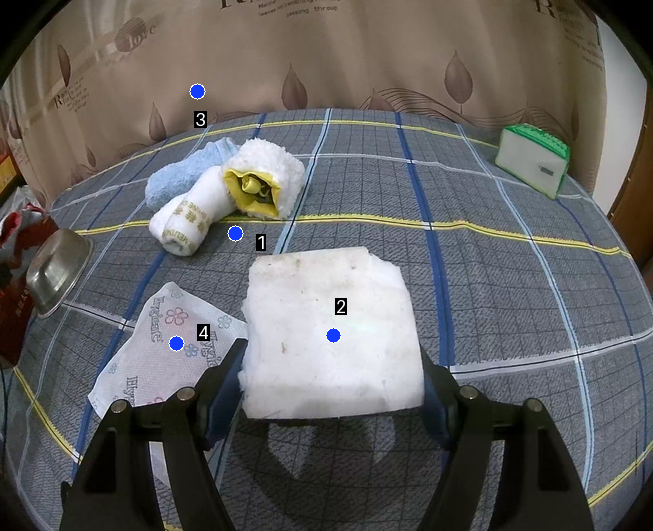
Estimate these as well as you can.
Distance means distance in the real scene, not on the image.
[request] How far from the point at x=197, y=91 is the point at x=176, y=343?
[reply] roughly 43 centimeters
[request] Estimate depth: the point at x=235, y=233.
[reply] roughly 18 centimeters
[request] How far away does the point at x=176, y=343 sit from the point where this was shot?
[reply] roughly 11 centimeters
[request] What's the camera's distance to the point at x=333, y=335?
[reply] roughly 9 centimeters
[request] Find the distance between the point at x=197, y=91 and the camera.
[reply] roughly 30 centimeters
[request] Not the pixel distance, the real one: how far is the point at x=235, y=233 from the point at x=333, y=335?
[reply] roughly 13 centimeters
